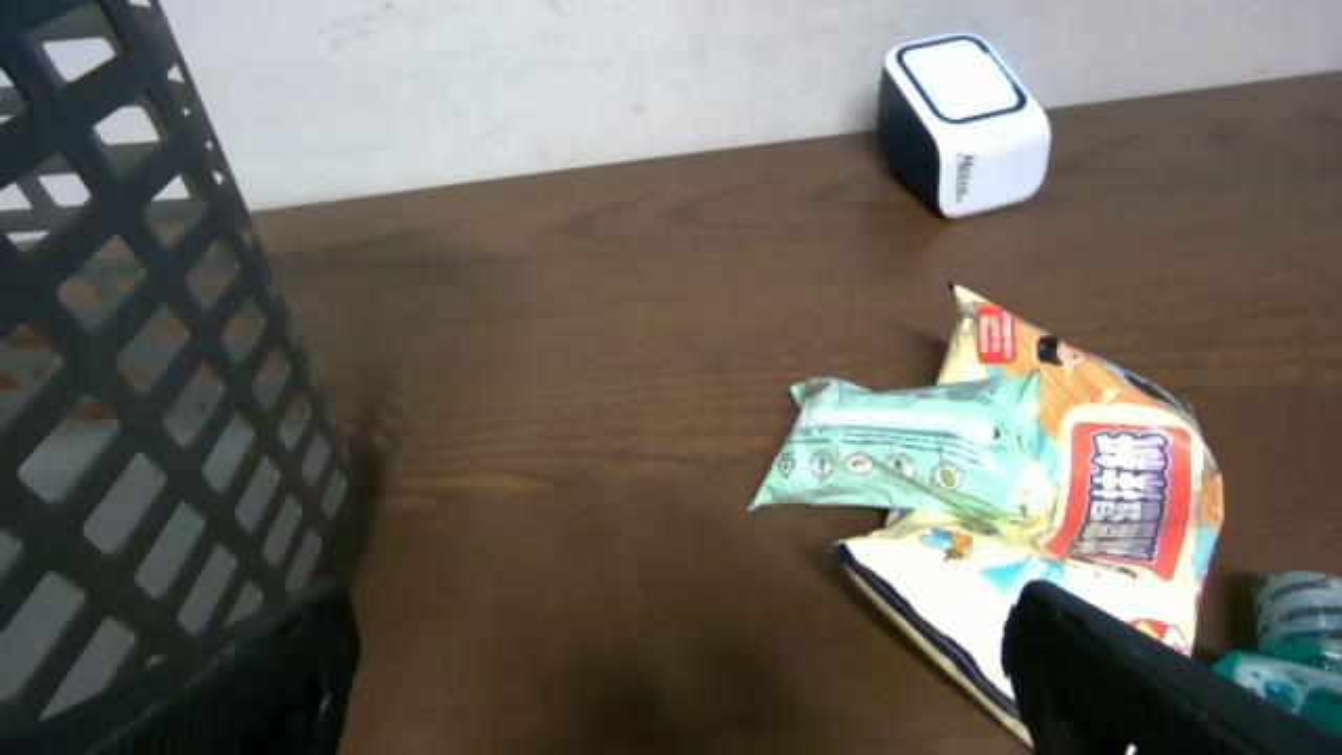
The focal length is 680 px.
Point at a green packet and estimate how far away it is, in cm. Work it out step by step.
Pixel: (934, 447)
Endpoints: (777, 457), (1041, 450)
Apparent size = √((1041 − 777)² + (457 − 450)²) = 264 px
Real size ≈ 10.9 cm
Distance = focal length × real size / apparent size = 680 × 10.9 / 264 = 28.1 cm
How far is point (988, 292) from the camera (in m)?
0.428
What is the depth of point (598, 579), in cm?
30.9
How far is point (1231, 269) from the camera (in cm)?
42.3
